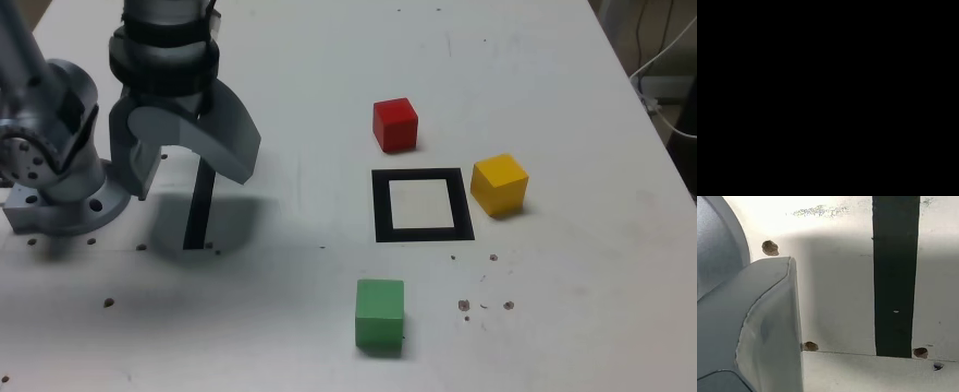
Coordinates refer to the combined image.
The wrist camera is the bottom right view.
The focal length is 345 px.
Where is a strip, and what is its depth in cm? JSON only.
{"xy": [896, 212], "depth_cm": 15.1}
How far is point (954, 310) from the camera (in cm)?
17.4
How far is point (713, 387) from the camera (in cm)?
7.2
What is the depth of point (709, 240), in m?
0.169
